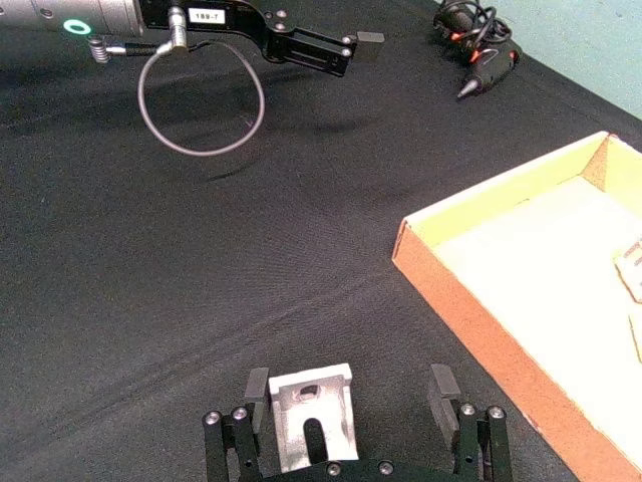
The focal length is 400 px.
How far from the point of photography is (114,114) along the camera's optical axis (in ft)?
1.11

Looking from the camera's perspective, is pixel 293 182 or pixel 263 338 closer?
pixel 263 338

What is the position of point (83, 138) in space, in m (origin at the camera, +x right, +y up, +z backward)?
(-0.192, 0.084, -0.318)

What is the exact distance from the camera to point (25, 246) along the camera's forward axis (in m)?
0.25

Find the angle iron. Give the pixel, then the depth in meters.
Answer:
(309, 414), 0.191 meters

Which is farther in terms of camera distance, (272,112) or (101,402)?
(272,112)

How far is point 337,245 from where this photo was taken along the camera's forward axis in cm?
26.6

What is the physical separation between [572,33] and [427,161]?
1.810 ft

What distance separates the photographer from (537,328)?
0.768ft

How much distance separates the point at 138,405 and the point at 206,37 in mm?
382

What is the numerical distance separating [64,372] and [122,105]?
241 mm

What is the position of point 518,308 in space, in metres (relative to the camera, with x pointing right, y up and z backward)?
(0.122, -0.041, -0.242)

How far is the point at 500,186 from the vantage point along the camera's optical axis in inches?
10.29

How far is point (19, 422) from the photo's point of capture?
7.35 inches

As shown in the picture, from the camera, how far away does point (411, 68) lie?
42.5cm

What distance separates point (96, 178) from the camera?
0.29 m

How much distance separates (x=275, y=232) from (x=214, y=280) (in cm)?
5.4

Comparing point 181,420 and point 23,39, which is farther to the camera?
point 23,39
